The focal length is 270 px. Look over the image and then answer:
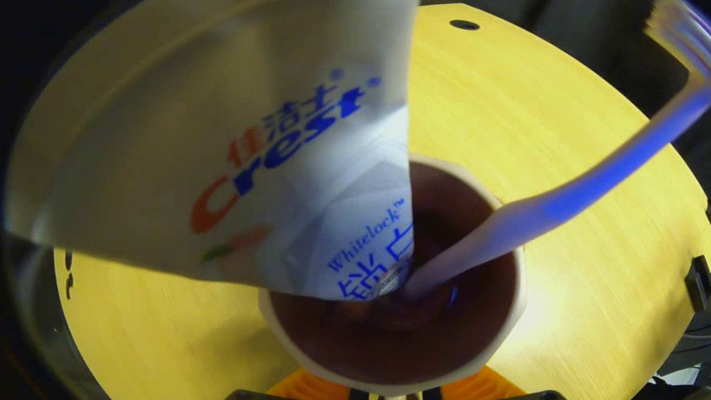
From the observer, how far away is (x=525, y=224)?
0.183 ft

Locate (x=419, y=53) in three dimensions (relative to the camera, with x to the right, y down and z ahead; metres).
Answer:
(0.077, -0.231, 0.305)

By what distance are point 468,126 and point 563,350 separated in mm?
264

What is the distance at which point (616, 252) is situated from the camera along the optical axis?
0.541 feet

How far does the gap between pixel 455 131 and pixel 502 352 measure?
0.234 m

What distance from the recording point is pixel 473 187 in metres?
0.078

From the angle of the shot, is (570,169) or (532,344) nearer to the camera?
(532,344)

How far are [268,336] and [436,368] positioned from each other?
6.53 inches

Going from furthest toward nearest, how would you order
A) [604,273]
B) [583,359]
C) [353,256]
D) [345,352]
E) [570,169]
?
[570,169]
[604,273]
[583,359]
[345,352]
[353,256]

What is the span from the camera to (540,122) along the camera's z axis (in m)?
0.244

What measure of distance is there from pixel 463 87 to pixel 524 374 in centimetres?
34.5

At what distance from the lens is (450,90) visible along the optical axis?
0.885 feet

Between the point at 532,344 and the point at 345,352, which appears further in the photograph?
the point at 532,344

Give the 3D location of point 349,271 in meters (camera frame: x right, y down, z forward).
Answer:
(-0.002, 0.018, 0.058)

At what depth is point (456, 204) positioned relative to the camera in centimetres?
9.2

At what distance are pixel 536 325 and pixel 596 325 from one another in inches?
3.00

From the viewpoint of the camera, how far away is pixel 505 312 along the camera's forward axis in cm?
6.4

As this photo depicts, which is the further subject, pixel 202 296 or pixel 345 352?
pixel 202 296

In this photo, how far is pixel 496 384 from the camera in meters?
0.065

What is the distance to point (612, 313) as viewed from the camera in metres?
0.139

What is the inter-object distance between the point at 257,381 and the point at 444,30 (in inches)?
22.27

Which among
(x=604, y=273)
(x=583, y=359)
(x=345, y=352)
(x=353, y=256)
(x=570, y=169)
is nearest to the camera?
(x=353, y=256)

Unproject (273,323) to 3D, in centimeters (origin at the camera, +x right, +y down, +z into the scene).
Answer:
(-2.5, 4.0, 6.7)
